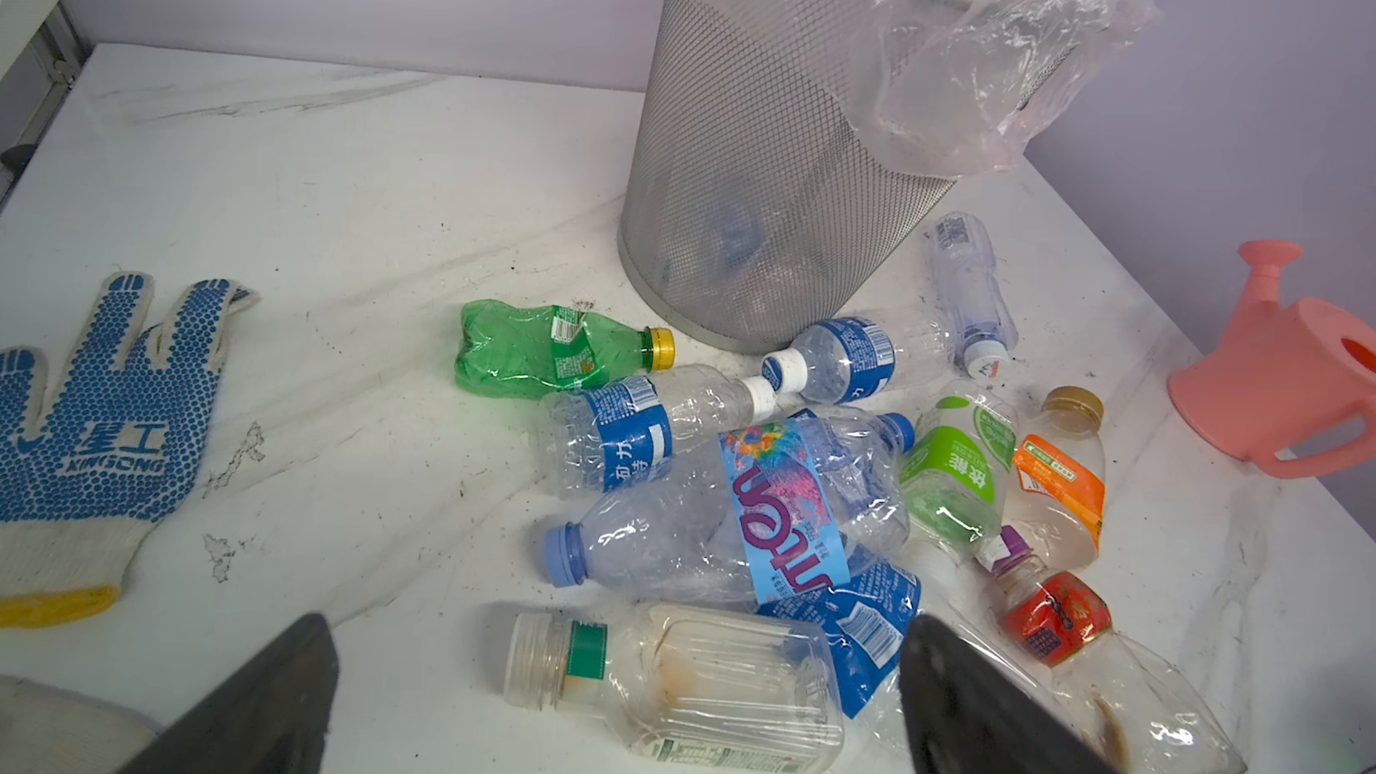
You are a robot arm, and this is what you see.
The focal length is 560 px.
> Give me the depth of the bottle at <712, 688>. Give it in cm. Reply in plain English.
The bottle at <712, 688> is at a depth of 27 cm.
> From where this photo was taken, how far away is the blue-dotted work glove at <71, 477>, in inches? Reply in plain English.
The blue-dotted work glove at <71, 477> appears at a camera distance of 12 in.
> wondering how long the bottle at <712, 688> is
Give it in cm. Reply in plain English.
The longest visible dimension of the bottle at <712, 688> is 17 cm.
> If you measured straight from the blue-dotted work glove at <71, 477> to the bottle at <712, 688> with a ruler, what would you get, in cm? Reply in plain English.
The Euclidean distance from the blue-dotted work glove at <71, 477> to the bottle at <712, 688> measures 36 cm.
